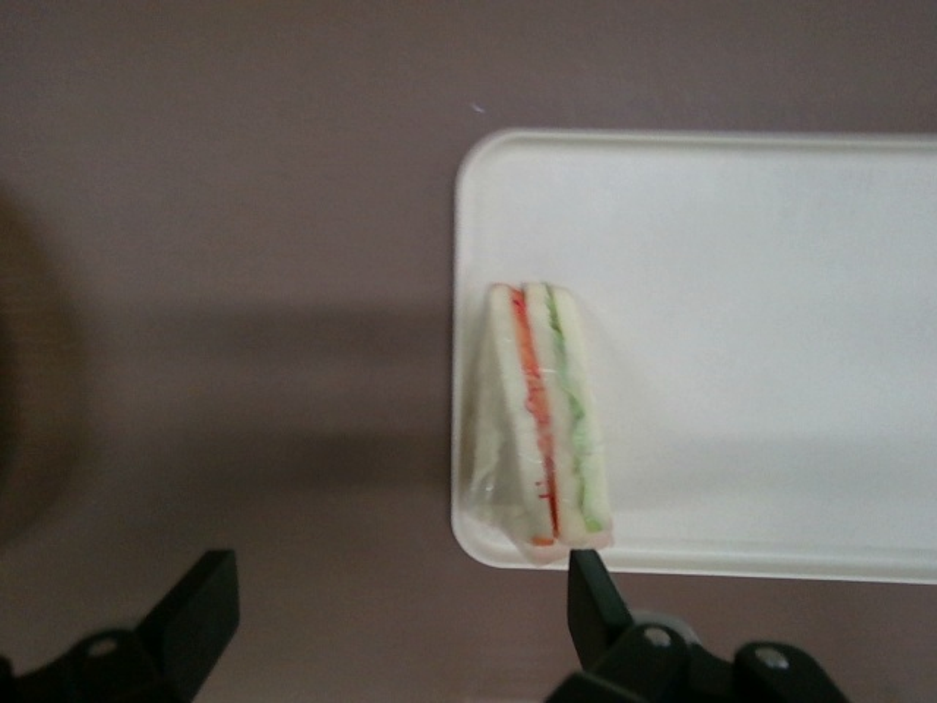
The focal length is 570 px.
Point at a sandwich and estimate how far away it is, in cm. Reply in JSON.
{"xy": [539, 419], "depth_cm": 28.3}
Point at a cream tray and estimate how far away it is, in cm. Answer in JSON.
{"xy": [762, 321], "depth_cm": 32.9}
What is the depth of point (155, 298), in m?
0.345
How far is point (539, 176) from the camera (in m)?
0.320
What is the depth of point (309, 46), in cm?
31.4
